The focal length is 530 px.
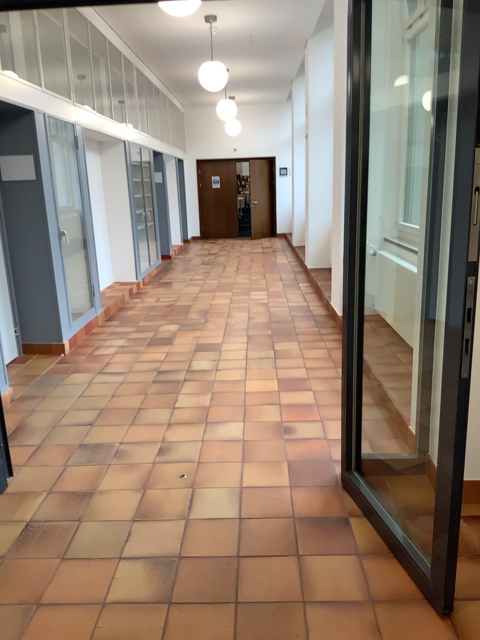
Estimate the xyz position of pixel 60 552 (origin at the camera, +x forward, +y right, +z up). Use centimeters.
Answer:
(227, -76, -102)

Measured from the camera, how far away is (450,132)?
7.50 ft

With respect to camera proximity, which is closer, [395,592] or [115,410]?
[395,592]

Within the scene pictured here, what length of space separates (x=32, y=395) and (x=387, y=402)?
2.56 m

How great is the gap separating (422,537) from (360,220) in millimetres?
1399

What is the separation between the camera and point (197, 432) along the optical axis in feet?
10.9

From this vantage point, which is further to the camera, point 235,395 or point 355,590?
point 235,395

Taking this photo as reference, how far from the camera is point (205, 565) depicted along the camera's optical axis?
2158mm

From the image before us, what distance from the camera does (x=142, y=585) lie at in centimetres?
206

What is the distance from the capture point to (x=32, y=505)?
2605 millimetres

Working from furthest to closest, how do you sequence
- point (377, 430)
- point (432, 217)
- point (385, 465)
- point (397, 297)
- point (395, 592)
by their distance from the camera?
1. point (397, 297)
2. point (377, 430)
3. point (385, 465)
4. point (432, 217)
5. point (395, 592)

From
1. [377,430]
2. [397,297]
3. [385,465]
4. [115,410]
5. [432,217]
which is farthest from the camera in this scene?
[397,297]

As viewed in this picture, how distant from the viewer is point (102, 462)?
299 cm

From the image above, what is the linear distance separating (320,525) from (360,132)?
1.79 m

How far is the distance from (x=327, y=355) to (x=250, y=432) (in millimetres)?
1611

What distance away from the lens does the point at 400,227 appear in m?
4.75

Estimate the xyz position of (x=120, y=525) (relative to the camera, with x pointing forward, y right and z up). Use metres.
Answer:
(2.44, -0.55, -0.97)

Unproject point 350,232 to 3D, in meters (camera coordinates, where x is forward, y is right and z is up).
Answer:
(2.49, 0.52, 0.38)

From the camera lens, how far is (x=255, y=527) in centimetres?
239

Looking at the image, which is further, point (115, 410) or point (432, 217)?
point (115, 410)

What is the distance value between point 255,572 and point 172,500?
2.16ft

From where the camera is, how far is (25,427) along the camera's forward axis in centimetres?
342

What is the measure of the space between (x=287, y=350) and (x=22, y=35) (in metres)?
3.37
